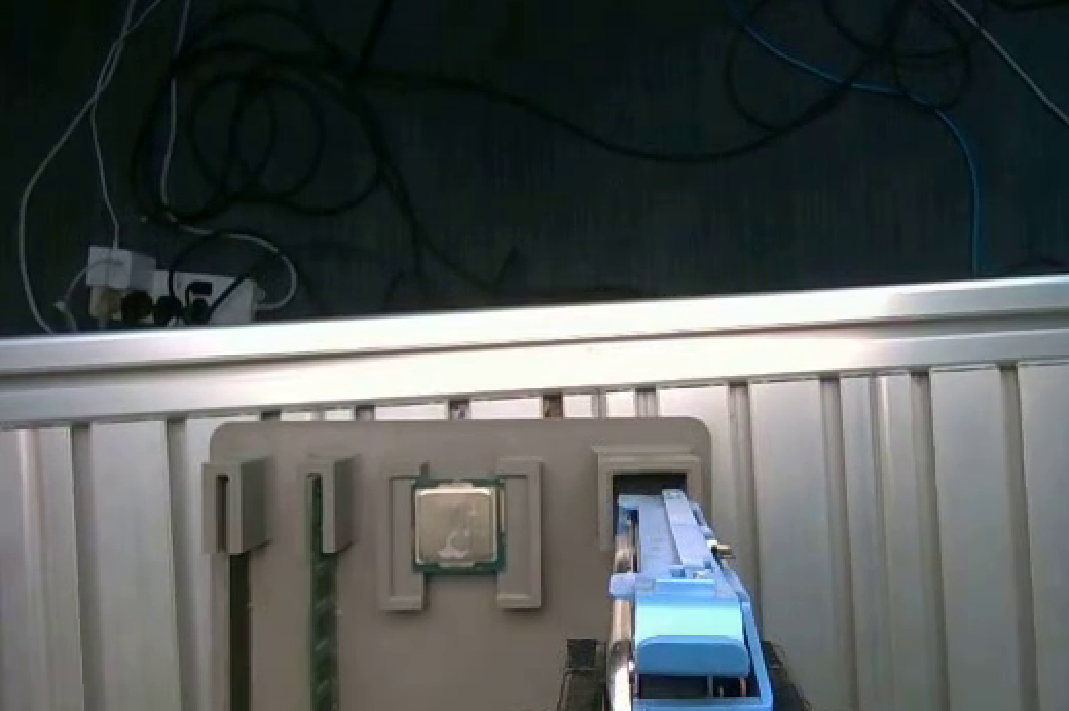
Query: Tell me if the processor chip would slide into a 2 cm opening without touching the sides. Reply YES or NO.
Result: NO.
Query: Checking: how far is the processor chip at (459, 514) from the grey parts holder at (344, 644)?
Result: 7.5 cm.
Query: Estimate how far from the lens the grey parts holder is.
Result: 33.2 cm.
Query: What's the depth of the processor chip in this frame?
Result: 32.3 cm.
